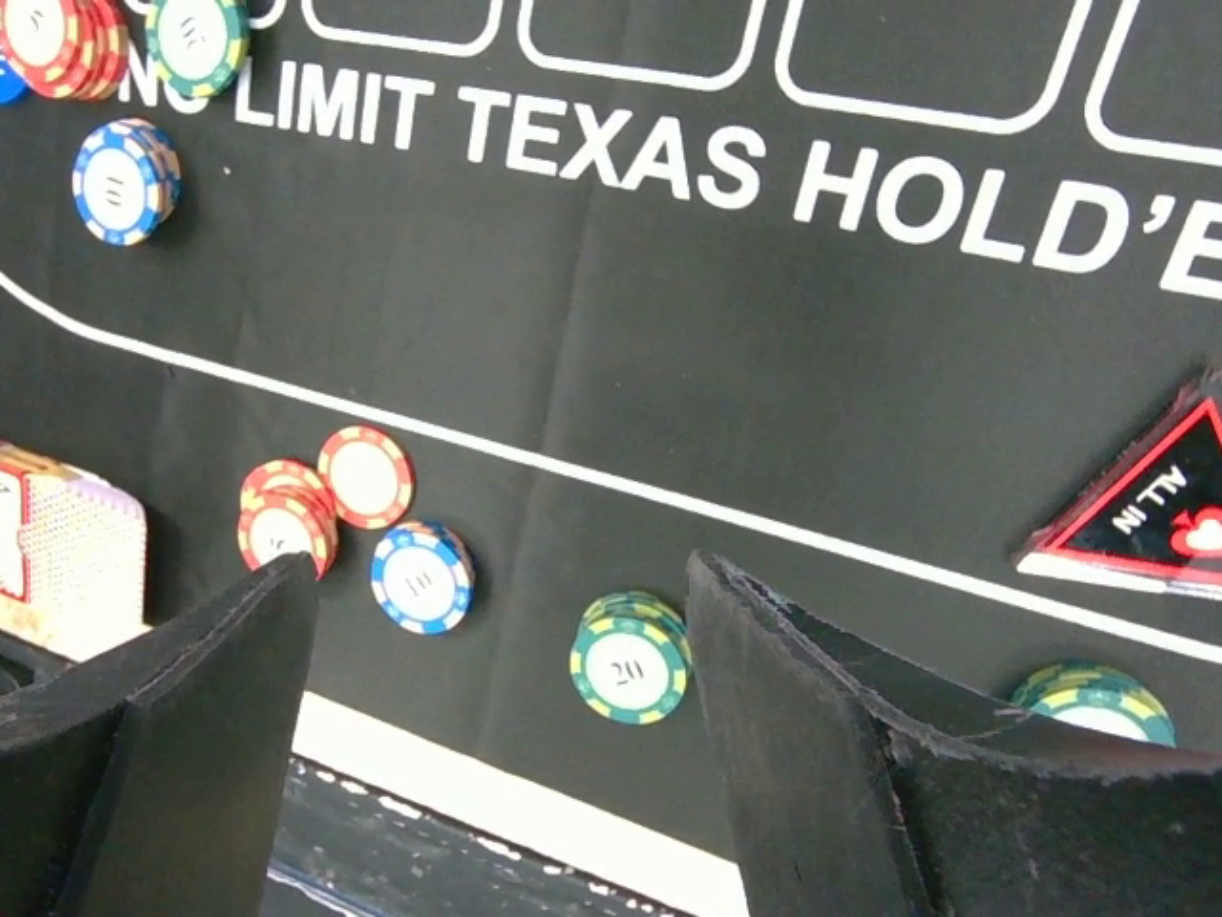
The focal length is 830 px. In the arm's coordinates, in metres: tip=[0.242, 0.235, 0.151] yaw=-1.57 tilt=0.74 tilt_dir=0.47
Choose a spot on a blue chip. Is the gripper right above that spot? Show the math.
Blue chip: at (419, 568)
Going straight down, the gripper lands at: (657, 481)
Error right in the picture ≈ -0.084 m
Error up in the picture ≈ -0.036 m
Picture right, in the arm's axes = (cos(yaw), sin(yaw)) = (cos(-1.57), sin(-1.57)) = (0.001, -1.000)
Picture up, in the arm's axes = (-sin(yaw), cos(yaw)) = (1.000, 0.001)
Move = error right · picture right + error up · picture up = -0.084 · (0.001, -1.000) + (-0.036) · (1.000, 0.001) = (-0.036, 0.084) m
New position = tip + move = (0.242, 0.235) + (-0.036, 0.084) = (0.206, 0.319) m
Distance to move = √((-0.036)² + 0.084²) = 0.091 m
Lined up (within 0.02 m)? 0.091 ≥ 0.02, so no
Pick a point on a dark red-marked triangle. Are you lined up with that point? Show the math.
Dark red-marked triangle: at (1171, 526)
Going straight down, the gripper lands at: (657, 481)
Error right in the picture ≈ 0.141 m
Error up in the picture ≈ -0.001 m
Picture right, in the arm's axes = (cos(yaw), sin(yaw)) = (cos(-1.57), sin(-1.57)) = (0.001, -1.000)
Picture up, in the arm's axes = (-sin(yaw), cos(yaw)) = (1.000, 0.001)
Move = error right · picture right + error up · picture up = 0.141 · (0.001, -1.000) + (-0.001) · (1.000, 0.001) = (-0.001, -0.141) m
New position = tip + move = (0.242, 0.235) + (-0.001, -0.141) = (0.241, 0.094) m
Distance to move = √((-0.001)² + (-0.141)²) = 0.141 m
Lined up (within 0.02 m)? 0.141 ≥ 0.02, so no
